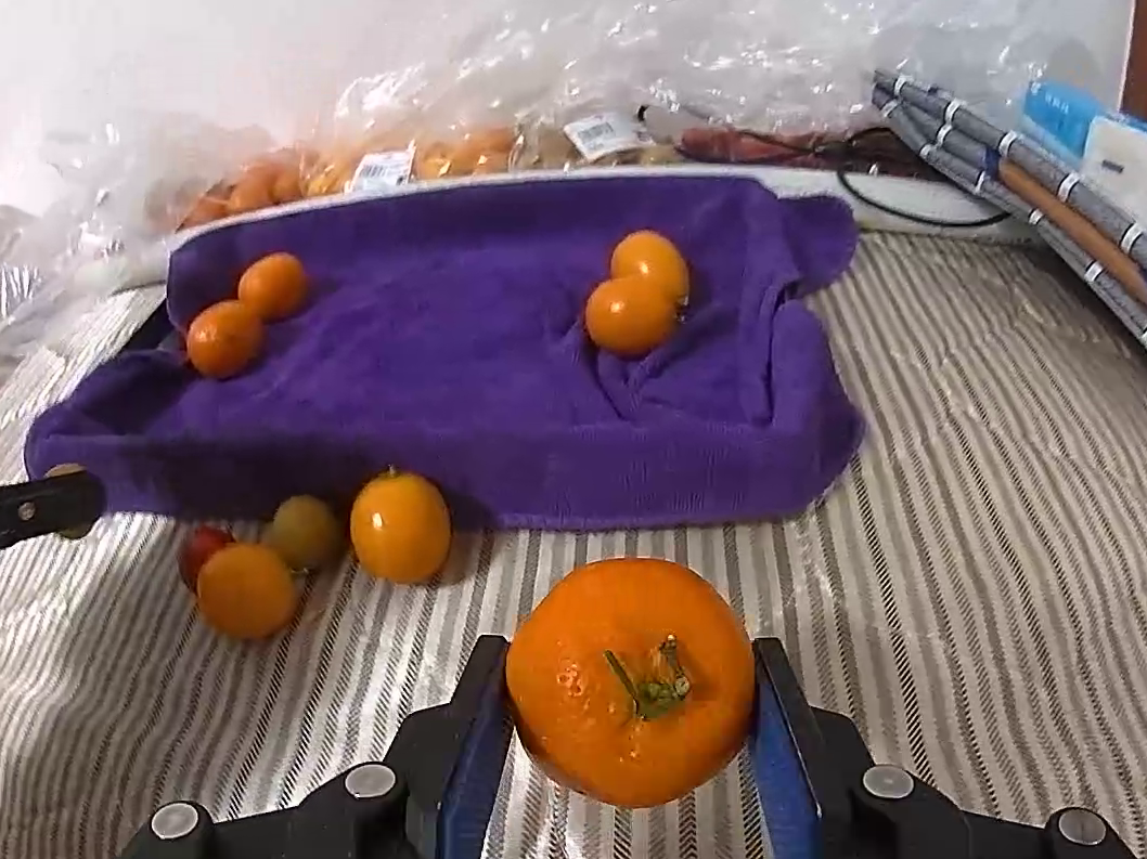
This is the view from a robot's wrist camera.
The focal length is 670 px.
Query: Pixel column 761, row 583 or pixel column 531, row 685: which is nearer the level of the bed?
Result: pixel column 761, row 583
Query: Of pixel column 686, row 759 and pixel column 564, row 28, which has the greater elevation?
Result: pixel column 564, row 28
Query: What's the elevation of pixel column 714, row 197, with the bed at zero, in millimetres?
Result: 32mm
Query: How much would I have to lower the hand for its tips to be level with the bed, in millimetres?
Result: 50mm
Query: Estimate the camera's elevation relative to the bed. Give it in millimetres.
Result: 169mm
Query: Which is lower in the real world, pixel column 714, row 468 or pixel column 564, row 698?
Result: pixel column 714, row 468
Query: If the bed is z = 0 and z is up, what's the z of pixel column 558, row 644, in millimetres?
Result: 80mm
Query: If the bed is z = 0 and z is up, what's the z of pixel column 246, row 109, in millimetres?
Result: 87mm
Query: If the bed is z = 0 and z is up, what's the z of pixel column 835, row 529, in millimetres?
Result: 0mm
